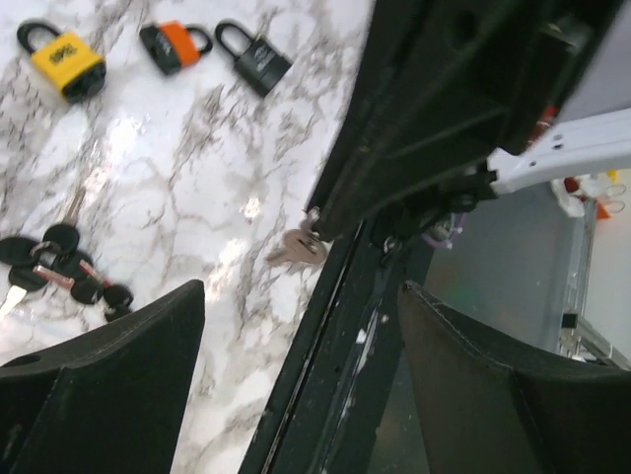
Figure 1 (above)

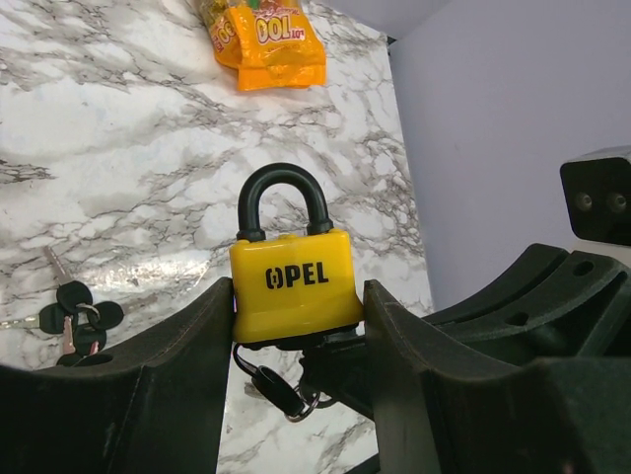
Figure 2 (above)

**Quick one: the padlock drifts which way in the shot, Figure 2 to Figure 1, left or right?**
left

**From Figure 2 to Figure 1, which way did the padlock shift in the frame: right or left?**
left

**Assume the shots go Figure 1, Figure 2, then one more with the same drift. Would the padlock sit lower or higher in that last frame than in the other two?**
lower

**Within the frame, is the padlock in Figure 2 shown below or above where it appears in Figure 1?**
below

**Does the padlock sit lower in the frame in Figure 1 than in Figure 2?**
no

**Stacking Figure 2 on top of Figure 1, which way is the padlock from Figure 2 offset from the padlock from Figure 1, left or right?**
right

